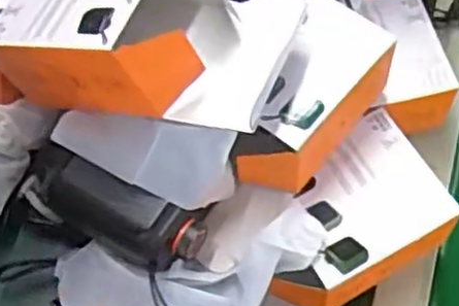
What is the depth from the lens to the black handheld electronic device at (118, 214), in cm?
46.8
